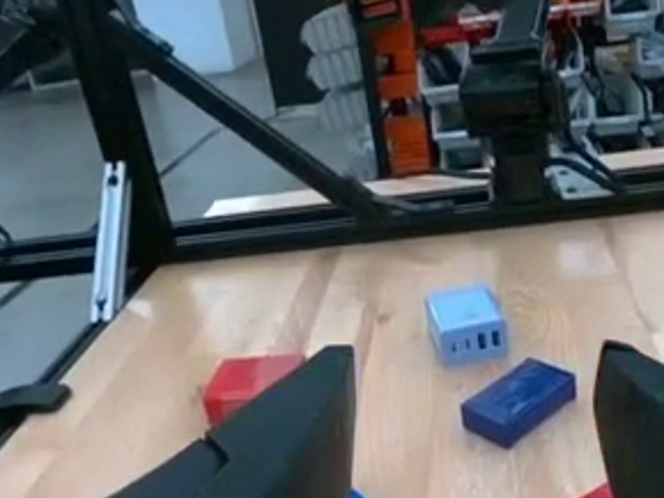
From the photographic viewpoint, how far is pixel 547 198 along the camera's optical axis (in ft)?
2.184

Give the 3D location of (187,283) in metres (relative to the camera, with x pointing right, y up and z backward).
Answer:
(-0.129, -0.031, -0.691)

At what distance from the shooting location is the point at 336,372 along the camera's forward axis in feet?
0.307

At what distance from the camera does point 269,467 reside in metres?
0.069

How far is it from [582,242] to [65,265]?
19.51 inches

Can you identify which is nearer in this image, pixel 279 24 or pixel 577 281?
pixel 577 281

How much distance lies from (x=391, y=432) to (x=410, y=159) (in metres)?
2.325

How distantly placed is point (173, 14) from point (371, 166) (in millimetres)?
2716

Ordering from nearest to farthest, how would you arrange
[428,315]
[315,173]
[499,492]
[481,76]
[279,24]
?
[499,492]
[428,315]
[481,76]
[315,173]
[279,24]

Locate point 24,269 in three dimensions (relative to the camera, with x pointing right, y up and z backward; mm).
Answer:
(-303, -21, -770)

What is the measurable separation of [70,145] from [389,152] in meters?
2.176

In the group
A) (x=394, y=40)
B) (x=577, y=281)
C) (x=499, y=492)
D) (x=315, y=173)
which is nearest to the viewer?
(x=499, y=492)

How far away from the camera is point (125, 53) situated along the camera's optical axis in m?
0.664

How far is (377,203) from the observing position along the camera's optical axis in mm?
695

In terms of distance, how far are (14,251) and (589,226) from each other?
0.570 meters

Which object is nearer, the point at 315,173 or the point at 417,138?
the point at 315,173

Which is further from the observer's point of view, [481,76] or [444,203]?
[444,203]

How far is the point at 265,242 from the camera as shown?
2.365ft

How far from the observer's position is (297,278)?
656 mm

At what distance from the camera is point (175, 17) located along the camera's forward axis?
4.984 meters

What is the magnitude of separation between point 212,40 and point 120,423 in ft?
15.798

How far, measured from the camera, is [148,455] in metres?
0.454

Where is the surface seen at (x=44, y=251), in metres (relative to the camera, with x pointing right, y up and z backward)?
(-0.287, -0.002, -0.779)
